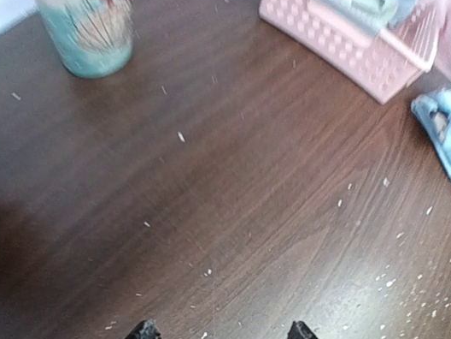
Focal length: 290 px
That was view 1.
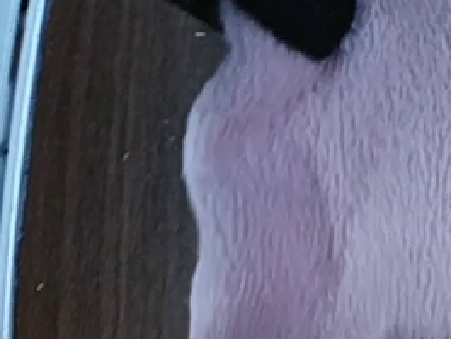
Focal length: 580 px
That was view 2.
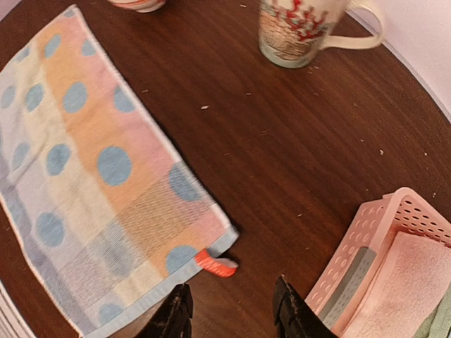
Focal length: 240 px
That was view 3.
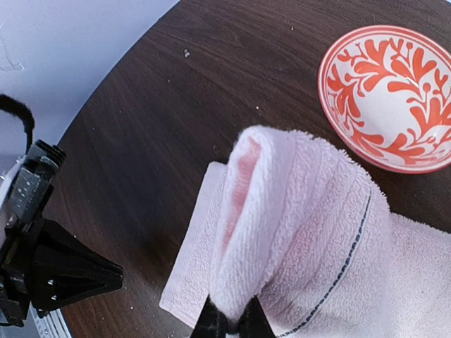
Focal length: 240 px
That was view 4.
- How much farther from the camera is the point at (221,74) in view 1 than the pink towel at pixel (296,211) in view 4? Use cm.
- 19.2 cm
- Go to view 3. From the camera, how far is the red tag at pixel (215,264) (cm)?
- 22.4 cm
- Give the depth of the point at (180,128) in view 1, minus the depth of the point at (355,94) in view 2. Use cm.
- 12.3 cm
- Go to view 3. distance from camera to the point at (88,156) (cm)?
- 25.6 cm
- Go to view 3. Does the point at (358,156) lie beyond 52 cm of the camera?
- no
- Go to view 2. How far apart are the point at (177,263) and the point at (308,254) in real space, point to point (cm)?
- 4.1 cm
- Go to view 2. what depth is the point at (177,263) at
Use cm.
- 15.3 cm
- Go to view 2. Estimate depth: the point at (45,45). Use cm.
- 19.3 cm
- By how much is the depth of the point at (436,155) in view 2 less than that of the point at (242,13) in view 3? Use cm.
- 18.5 cm
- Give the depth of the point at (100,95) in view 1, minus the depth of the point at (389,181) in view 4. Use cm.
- 8.7 cm
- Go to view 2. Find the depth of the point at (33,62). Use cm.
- 19.7 cm
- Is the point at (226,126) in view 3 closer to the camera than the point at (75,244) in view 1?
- no
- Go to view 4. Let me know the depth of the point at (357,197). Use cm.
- 10.9 cm
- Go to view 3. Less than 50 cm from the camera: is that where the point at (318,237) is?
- yes
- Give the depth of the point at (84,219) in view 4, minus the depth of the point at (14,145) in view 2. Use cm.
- 8.1 cm
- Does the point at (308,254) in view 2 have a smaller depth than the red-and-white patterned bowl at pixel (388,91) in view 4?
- yes
